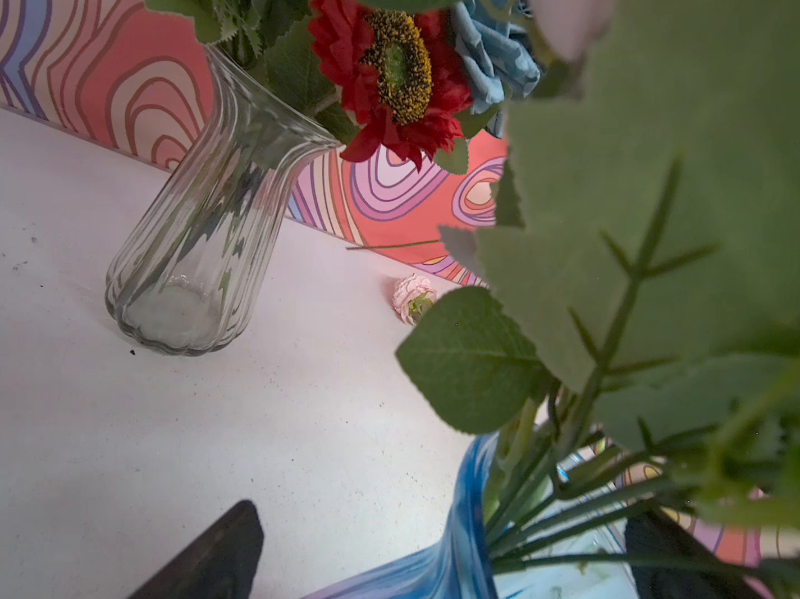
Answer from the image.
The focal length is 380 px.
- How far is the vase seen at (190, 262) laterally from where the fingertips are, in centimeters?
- Taken left-right from the claw, the vase seen at (190, 262) is located 17.9 cm to the left.
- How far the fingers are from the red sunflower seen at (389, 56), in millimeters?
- The red sunflower seen at (389, 56) sits 185 mm from the gripper's fingertips.
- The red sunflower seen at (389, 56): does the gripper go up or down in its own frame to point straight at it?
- For pointing at the red sunflower seen at (389, 56), the required vertical shift in the gripper's frame is up.
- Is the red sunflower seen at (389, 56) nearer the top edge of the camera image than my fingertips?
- Yes.
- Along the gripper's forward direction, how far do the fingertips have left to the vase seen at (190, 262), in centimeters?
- The approach depth from the fingertips to the vase seen at (190, 262) is about 19.2 cm.
